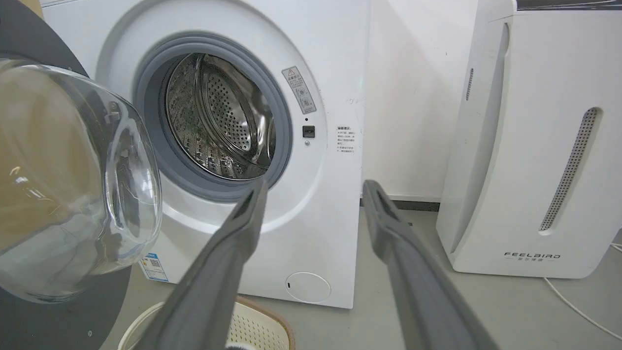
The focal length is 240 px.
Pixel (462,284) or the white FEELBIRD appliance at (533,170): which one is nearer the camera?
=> The white FEELBIRD appliance at (533,170) is nearer the lens.
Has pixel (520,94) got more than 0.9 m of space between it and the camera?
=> no
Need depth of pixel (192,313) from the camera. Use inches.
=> The camera is 2 in from pixel (192,313).
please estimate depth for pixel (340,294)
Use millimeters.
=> 590 mm from the camera.
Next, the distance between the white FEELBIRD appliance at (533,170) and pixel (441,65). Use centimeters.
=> Around 43 cm.
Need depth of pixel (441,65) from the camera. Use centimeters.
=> Roughly 78 cm from the viewpoint.
